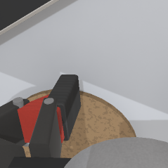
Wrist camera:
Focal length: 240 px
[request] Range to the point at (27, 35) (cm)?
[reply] It's about 15.5 cm away.
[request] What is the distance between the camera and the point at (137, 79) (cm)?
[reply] 14.9 cm, roughly.
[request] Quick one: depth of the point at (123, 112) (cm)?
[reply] Approximately 16.5 cm.
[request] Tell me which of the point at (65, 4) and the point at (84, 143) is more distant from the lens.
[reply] I'd go with the point at (84, 143).
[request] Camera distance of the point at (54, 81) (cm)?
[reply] The point at (54, 81) sits about 16.8 cm away.
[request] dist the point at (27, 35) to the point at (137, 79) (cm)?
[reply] ~7.2 cm
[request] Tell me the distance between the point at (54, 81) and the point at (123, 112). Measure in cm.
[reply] I'd say 4.9 cm.
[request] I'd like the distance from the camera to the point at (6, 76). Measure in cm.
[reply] Looks like 17.5 cm.
